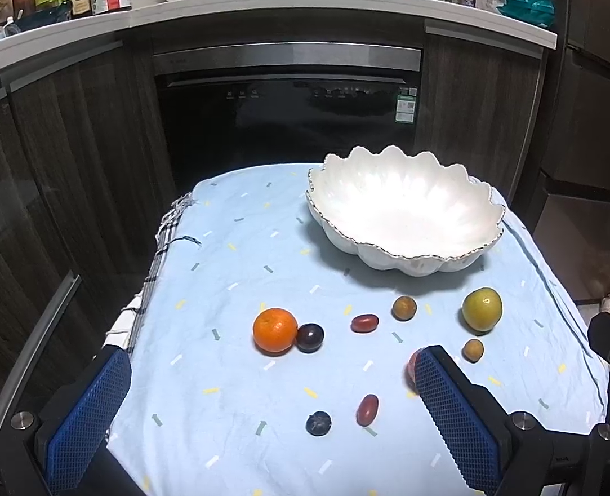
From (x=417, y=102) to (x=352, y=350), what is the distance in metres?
0.588

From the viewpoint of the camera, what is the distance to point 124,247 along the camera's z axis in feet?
2.180

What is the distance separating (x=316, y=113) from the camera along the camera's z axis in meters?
0.720

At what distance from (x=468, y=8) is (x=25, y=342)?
96.2 centimetres

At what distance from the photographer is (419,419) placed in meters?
0.278

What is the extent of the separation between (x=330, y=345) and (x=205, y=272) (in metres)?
0.183

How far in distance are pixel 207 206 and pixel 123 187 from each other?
25.4cm

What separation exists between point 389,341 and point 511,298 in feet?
0.603

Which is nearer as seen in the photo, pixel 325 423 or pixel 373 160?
pixel 325 423

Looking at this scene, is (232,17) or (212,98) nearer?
(232,17)

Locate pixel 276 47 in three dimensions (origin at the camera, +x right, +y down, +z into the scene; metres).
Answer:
(-0.049, -0.407, 0.623)

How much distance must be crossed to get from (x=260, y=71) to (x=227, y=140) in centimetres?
18.2

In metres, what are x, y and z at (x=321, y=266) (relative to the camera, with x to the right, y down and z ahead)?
(0.021, 0.023, 0.439)

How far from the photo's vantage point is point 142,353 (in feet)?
1.041

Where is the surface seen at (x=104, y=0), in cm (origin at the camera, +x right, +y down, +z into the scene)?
(-44.1, -57.3, 54.6)

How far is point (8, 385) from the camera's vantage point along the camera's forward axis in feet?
1.022

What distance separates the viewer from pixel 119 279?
64.6cm

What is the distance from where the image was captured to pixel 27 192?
1.191 feet

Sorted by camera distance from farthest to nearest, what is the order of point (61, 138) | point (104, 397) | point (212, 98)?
1. point (212, 98)
2. point (61, 138)
3. point (104, 397)

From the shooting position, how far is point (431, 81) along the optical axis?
0.660m

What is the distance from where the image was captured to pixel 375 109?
710mm

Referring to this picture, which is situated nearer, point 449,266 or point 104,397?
point 104,397

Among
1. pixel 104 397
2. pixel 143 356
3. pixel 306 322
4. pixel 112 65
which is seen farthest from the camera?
pixel 112 65
